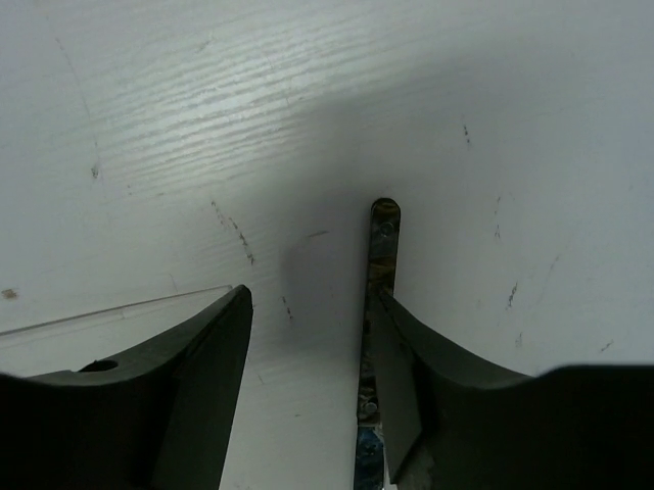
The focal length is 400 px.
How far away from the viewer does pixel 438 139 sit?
0.546 ft

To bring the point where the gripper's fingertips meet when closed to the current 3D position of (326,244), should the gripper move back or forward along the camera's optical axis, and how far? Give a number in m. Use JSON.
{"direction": "forward", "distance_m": 0.029}

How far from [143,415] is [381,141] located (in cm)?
13.6

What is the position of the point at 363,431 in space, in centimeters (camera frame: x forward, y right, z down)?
(20.6, 1.9, 9.3)

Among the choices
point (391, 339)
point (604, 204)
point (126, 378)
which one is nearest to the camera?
point (126, 378)

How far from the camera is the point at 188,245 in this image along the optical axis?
17.7 centimetres

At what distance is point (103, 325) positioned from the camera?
188 mm

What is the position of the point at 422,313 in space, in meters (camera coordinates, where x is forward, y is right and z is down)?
(0.191, 0.045, 0.030)

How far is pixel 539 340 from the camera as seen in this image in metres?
0.198

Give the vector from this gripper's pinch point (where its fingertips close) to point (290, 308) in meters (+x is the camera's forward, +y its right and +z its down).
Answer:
(0.039, -0.011, 0.011)

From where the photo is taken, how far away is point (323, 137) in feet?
0.540

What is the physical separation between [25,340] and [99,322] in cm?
3.8

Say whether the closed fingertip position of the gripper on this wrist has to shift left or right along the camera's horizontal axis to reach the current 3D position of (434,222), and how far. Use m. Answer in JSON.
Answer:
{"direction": "right", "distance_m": 0.054}

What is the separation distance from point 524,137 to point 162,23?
5.95 inches

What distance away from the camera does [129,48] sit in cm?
15.2

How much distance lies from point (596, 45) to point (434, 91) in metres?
0.066

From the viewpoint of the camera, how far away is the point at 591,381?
34 millimetres

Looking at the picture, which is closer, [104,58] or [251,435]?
[104,58]

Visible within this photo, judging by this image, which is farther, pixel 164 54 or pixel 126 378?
pixel 164 54

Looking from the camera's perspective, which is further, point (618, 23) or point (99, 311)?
point (99, 311)

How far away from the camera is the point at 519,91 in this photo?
16.2 cm

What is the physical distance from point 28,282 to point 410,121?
183 millimetres

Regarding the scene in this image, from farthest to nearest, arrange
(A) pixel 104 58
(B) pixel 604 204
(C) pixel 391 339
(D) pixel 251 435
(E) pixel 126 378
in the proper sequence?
(D) pixel 251 435
(B) pixel 604 204
(A) pixel 104 58
(C) pixel 391 339
(E) pixel 126 378

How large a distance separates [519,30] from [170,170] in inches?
5.94

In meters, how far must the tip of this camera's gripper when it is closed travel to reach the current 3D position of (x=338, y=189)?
0.049

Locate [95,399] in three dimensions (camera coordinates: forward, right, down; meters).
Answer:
(0.049, -0.029, 0.019)

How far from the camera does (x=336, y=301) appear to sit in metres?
0.188
